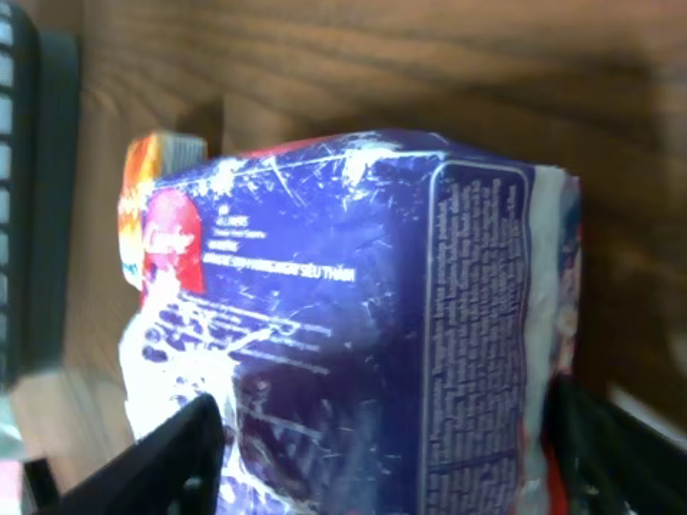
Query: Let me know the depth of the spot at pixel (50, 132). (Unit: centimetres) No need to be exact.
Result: 40
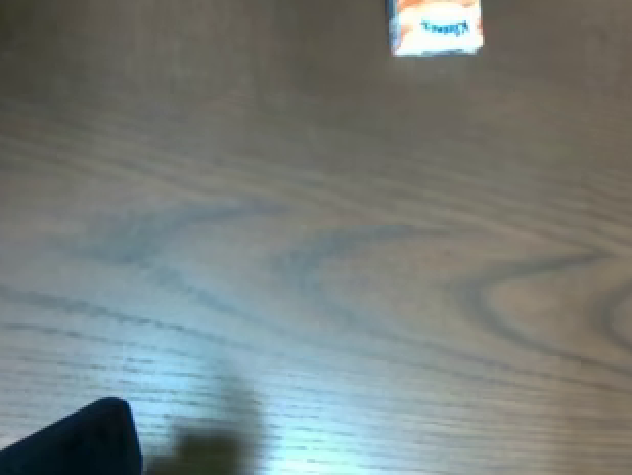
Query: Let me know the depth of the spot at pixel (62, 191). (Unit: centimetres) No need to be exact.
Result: 41
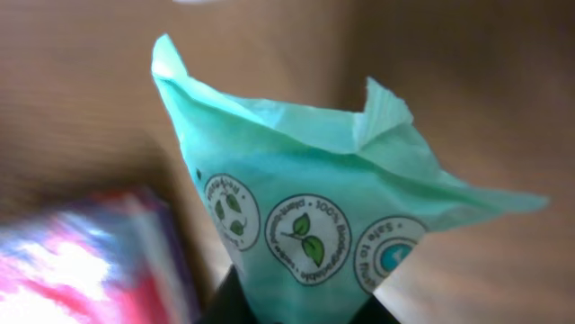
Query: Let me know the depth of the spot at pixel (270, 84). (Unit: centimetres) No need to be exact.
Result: 16
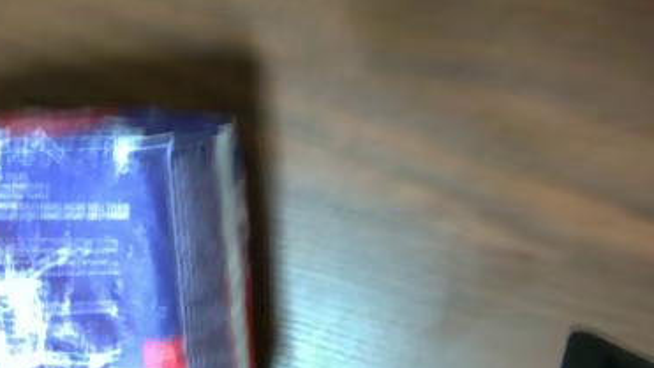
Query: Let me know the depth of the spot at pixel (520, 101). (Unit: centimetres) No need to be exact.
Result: 19
